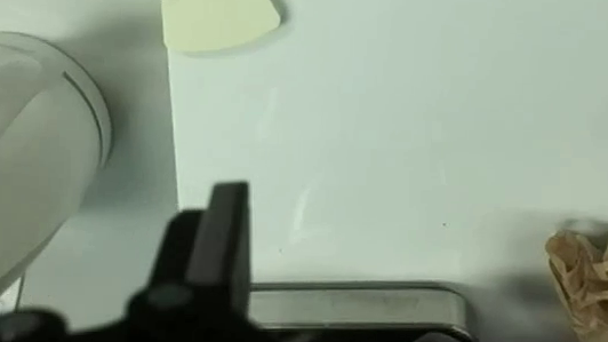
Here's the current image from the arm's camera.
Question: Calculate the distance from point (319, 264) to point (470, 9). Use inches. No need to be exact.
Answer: Close to 8 inches.

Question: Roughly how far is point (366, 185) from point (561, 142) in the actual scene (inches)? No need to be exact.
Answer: They're about 5 inches apart.

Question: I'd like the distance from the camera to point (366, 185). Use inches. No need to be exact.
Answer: Estimated at 22 inches.

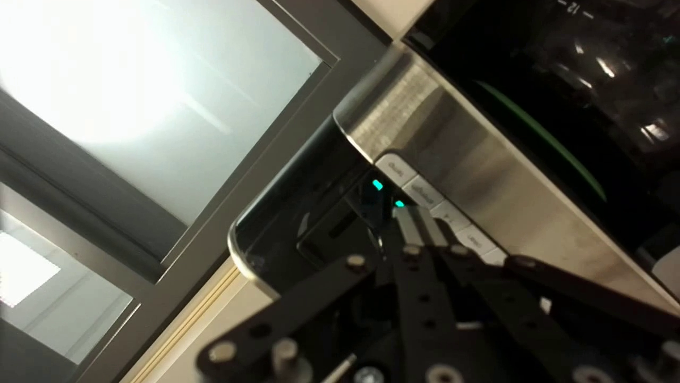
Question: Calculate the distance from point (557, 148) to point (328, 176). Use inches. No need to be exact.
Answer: Close to 5 inches.

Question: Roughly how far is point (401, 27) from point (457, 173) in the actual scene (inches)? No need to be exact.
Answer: They're about 16 inches apart.

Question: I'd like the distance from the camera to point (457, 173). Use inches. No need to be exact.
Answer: Estimated at 7 inches.

